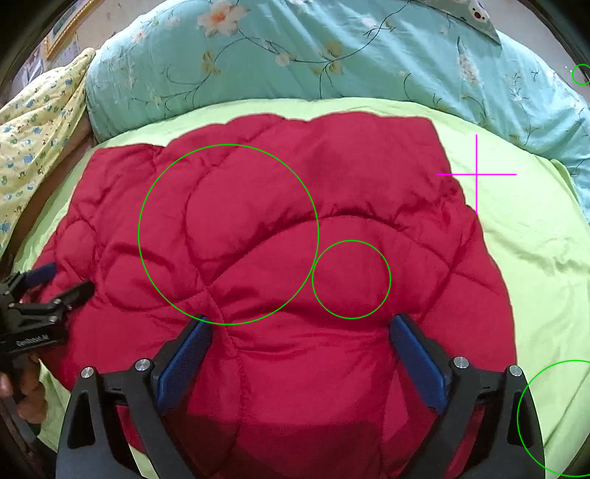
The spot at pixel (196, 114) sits 42.5 centimetres from the camera.
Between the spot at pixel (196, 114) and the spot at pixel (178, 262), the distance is 48.6 centimetres.
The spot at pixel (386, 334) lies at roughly 10.6 centimetres from the camera.
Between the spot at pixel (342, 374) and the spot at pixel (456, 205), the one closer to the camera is the spot at pixel (342, 374).
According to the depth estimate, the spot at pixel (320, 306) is 10.5 centimetres from the camera.
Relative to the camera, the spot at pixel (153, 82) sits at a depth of 36.1 centimetres.
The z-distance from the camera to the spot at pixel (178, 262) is 11.6 centimetres.
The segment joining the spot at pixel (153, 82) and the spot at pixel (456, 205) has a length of 66.0 centimetres.
